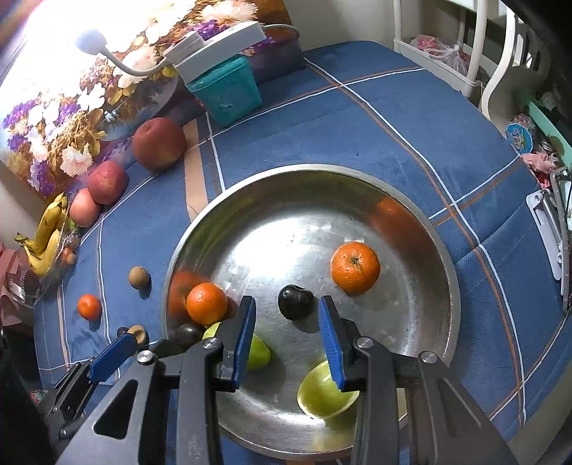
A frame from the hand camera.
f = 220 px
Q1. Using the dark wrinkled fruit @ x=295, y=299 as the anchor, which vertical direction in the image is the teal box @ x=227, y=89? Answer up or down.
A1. up

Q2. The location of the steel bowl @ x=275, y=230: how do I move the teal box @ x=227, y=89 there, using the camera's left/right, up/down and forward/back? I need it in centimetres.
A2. right 6.2 centimeters; down 17.7 centimeters; back 1.9 centimeters

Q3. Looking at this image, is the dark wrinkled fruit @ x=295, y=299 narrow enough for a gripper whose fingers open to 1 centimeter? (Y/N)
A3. N

